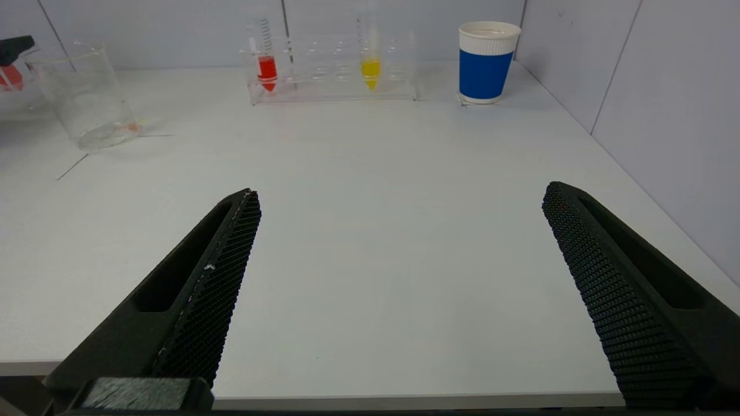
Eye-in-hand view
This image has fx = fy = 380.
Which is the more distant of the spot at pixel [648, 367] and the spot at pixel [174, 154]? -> spot at pixel [174, 154]
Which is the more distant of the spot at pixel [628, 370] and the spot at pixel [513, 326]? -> spot at pixel [513, 326]
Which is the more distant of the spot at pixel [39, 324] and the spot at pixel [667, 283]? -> spot at pixel [39, 324]
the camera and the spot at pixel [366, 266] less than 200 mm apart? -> no
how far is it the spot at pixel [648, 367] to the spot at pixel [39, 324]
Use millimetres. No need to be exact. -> 338
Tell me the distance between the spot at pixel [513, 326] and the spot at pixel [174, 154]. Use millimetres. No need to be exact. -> 396
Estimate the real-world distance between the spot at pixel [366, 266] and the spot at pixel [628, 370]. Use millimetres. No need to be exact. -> 217
